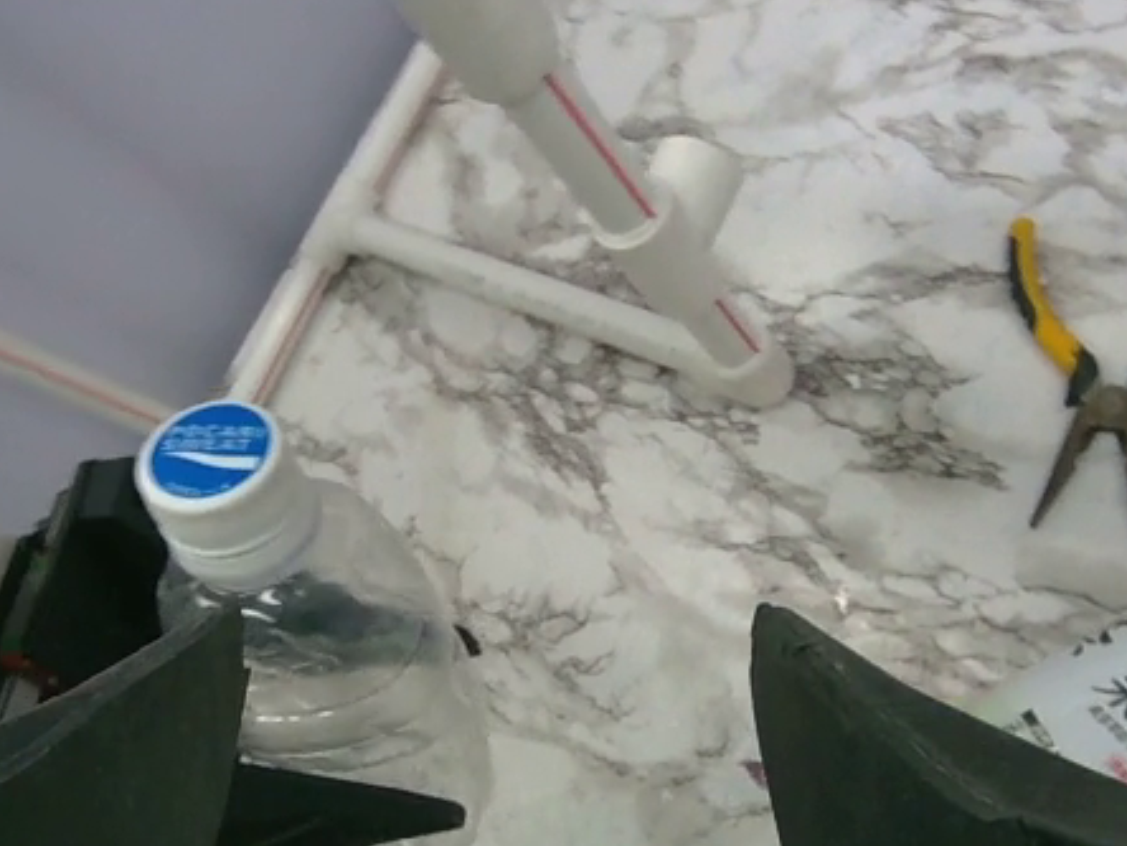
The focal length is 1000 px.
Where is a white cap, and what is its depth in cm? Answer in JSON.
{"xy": [224, 486], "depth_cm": 18.9}
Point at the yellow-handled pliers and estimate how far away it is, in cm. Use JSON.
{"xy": [1110, 410], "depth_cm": 42.2}
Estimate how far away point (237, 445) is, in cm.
19.6
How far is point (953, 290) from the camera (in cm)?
48.7
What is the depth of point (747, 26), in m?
0.61
